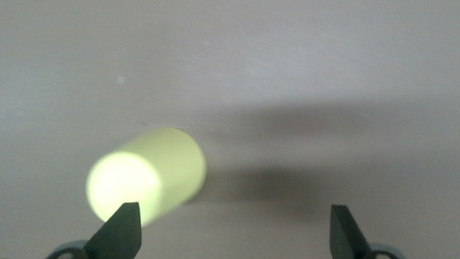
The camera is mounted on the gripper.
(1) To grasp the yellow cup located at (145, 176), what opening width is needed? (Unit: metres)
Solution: 0.06 m
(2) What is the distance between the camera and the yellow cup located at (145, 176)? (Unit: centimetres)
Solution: 23 cm
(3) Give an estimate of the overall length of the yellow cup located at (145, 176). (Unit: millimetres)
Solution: 101 mm
